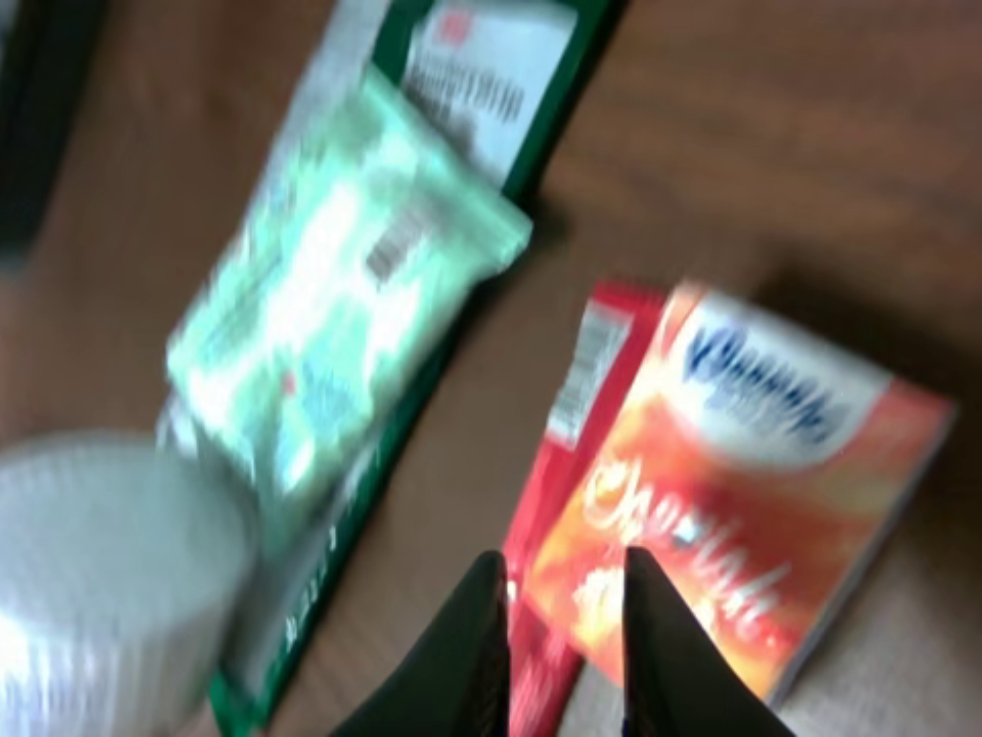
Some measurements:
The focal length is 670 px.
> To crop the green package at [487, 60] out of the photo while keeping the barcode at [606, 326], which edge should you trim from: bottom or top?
Top.
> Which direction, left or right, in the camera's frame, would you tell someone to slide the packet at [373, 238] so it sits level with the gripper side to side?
Right.
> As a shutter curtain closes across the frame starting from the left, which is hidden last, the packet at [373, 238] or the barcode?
The barcode.
